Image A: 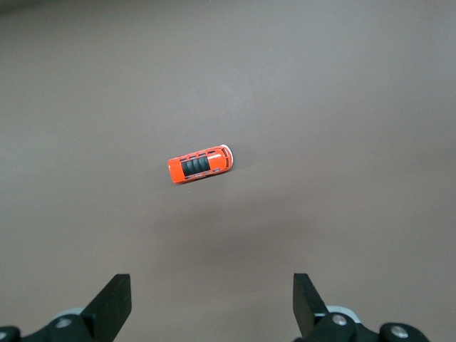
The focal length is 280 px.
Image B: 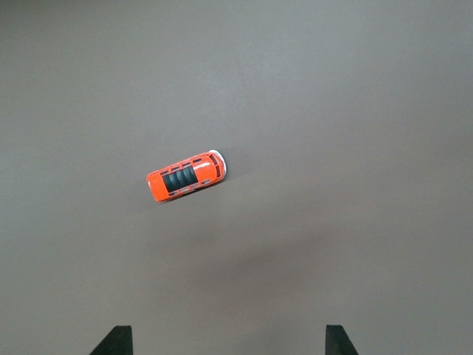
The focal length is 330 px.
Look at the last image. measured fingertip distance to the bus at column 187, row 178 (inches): 14.4
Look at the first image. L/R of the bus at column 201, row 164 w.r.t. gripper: left
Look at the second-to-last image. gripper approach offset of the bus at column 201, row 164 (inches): 13.9
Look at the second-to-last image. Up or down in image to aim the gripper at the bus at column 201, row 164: up
